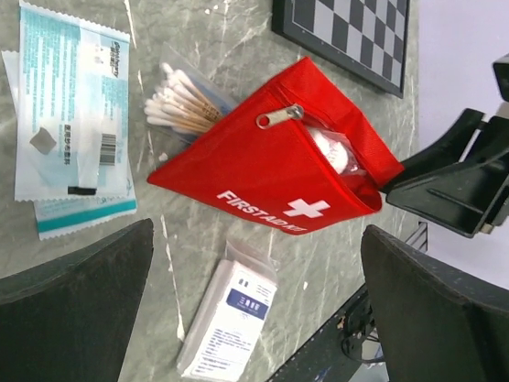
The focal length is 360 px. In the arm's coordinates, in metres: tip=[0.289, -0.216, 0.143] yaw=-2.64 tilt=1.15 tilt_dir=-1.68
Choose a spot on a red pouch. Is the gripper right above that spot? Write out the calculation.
Red pouch: pixel (268, 176)
Where the gripper would land: (108, 208)
Error right in the image ≈ 0.081 m
Error up in the image ≈ 0.022 m
Image right, in the arm's axes = (cos(yaw), sin(yaw)) = (cos(-2.64), sin(-2.64)) = (-0.877, -0.481)
Image up, in the arm's axes = (-sin(yaw), cos(yaw)) = (0.481, -0.877)
Move = error right × image right + error up × image up = 0.081 × (-0.877, -0.481) + 0.022 × (0.481, -0.877) = (-0.060, -0.058) m
Goal = tip + move = (0.289, -0.216) + (-0.060, -0.058) = (0.229, -0.274) m
Length of the move = √((-0.060)² + (-0.058)²) = 0.083 m
Lined up (within 0.02 m)? 0.083 ≥ 0.02, so no
